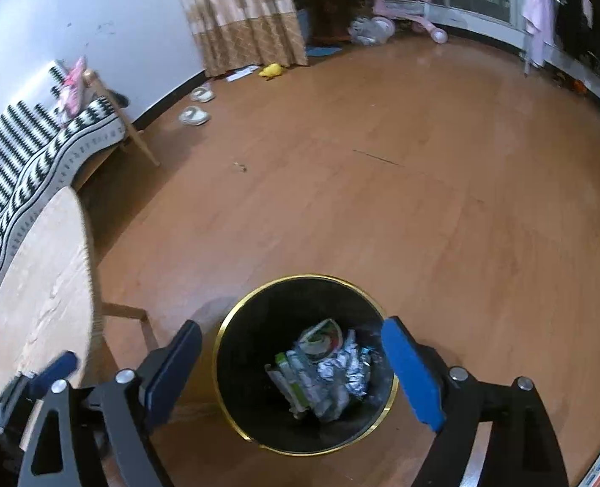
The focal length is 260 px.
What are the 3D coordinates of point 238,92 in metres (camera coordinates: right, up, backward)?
(-0.367, 0.930, -1.365)

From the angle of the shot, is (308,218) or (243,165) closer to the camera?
(308,218)

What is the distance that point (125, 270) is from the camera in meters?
0.79

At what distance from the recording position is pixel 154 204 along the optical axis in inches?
37.24

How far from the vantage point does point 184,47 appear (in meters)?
1.43

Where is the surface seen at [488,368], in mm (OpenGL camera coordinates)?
(427, -273, -415)

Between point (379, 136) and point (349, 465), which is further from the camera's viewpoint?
point (379, 136)

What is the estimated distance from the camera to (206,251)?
0.75 m

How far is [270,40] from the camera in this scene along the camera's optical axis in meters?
1.30

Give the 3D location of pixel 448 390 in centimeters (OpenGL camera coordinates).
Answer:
(5.0, -4.8, -6.5)

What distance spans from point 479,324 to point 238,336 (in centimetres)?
52.5

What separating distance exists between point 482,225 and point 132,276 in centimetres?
112.7

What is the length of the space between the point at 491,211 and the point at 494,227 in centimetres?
5.7

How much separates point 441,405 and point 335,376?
1.333 ft

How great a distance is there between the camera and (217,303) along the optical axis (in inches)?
25.57

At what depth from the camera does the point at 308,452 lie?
22.8 cm

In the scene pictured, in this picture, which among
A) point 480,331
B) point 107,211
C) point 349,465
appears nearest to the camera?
point 349,465

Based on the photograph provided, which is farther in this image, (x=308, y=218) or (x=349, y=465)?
(x=308, y=218)

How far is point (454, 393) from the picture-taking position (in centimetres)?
6.3

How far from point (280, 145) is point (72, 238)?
0.82 m

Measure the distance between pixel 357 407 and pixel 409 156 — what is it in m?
0.75

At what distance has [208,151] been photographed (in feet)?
3.45

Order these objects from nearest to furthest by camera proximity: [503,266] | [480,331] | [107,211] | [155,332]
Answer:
[480,331]
[503,266]
[155,332]
[107,211]
